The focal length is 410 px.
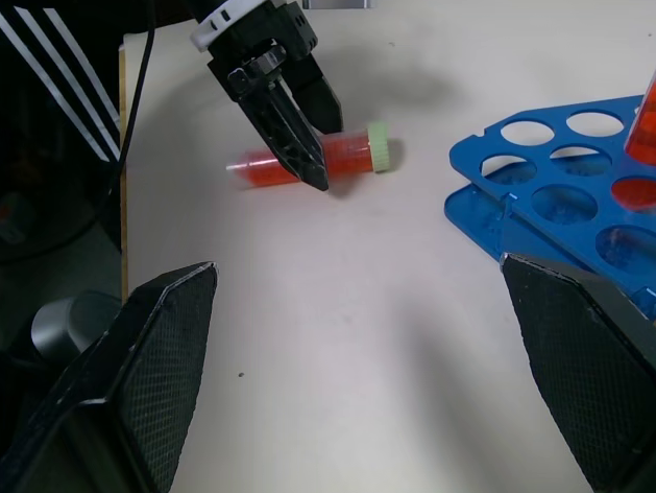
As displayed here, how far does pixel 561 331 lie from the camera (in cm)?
7.7

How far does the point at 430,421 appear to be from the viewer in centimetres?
19.0

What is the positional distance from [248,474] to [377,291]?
4.50 inches

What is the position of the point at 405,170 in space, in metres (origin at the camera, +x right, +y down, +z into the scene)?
(0.056, -0.055, 0.302)

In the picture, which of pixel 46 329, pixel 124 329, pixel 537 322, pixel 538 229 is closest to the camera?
pixel 124 329

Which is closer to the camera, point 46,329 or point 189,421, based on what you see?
point 189,421

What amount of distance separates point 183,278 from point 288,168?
189 millimetres

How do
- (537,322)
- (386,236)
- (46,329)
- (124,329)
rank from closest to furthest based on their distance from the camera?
(124,329), (537,322), (386,236), (46,329)

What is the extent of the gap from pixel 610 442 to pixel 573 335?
0.67 inches

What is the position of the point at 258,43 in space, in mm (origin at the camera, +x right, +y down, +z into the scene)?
(-40, -117, 236)

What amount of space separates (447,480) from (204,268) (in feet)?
0.474

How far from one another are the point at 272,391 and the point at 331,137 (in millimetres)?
174

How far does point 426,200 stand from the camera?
0.927 ft

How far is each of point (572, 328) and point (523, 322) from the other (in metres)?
0.019

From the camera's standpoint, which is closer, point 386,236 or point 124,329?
point 124,329

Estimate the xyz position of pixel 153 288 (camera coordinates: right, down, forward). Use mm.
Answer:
(-32, 8, 75)

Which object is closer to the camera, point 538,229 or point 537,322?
point 537,322

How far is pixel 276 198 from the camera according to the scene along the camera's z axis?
0.303 m

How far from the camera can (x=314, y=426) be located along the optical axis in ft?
0.646

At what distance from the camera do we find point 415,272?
24.7cm

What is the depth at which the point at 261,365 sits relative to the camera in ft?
0.728

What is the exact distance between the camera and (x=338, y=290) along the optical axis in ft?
0.805

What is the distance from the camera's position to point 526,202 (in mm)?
198
